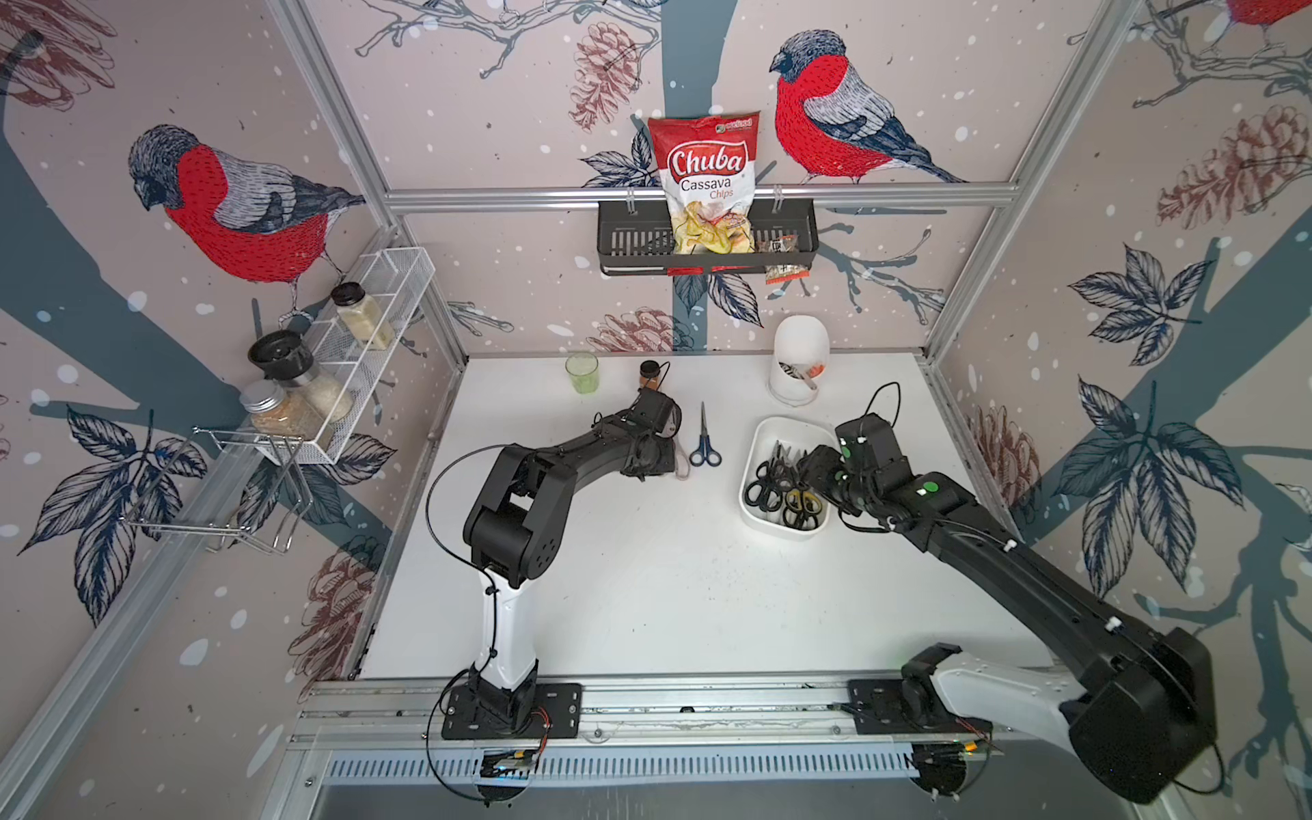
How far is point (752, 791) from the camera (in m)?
0.696
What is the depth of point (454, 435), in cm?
110.3
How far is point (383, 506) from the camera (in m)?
0.965
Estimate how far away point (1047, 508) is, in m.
0.907
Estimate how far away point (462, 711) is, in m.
0.744
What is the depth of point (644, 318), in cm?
121.4
